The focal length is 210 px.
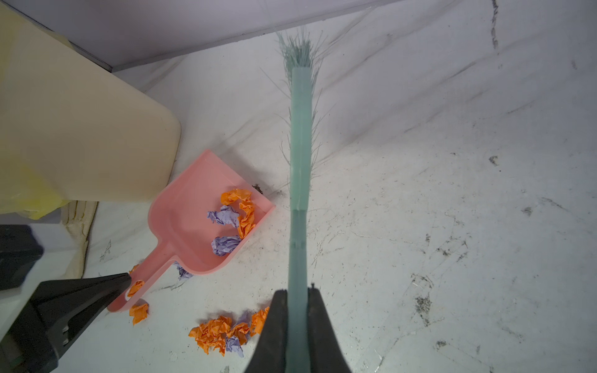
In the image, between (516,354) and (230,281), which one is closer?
(516,354)

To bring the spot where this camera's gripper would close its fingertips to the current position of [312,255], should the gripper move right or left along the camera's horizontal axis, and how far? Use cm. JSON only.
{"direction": "right", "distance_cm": 2.5}

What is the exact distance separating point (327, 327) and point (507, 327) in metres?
0.254

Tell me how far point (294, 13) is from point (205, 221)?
359mm

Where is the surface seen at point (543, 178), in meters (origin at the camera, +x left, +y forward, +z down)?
(-0.254, 0.214, -0.001)

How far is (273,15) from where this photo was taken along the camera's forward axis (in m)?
0.376

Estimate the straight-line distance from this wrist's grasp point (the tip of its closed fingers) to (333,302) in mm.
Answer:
201

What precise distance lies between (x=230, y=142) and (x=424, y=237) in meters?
0.319

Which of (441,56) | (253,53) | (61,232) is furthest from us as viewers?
(253,53)

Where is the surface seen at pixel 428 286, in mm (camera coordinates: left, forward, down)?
(-149, 233, 110)

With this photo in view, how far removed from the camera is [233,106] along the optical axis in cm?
38.3

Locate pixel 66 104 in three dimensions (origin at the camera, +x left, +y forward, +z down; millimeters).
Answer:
(281, 258, -88)

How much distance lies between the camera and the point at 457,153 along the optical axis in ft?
0.803

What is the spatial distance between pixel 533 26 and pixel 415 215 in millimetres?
241

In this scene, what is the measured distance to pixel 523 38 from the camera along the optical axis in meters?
0.241

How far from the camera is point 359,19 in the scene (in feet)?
1.052

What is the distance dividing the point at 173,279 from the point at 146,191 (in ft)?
0.504

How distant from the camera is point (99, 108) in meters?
0.288

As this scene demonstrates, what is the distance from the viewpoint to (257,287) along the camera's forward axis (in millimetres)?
305

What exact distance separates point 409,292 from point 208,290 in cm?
28.8

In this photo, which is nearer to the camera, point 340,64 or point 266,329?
point 266,329

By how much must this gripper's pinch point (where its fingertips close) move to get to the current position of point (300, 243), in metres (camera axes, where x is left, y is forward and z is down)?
(-0.003, -0.005, -0.025)

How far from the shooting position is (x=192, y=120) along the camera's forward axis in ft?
1.364

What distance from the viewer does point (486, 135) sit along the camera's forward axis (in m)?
0.238

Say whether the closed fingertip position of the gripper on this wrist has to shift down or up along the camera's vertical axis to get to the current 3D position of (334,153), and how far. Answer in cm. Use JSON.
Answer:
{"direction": "up", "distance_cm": 8.6}

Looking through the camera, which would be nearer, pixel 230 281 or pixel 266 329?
pixel 266 329

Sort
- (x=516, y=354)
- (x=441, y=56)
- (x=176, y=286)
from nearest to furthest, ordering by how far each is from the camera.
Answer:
(x=516, y=354), (x=441, y=56), (x=176, y=286)
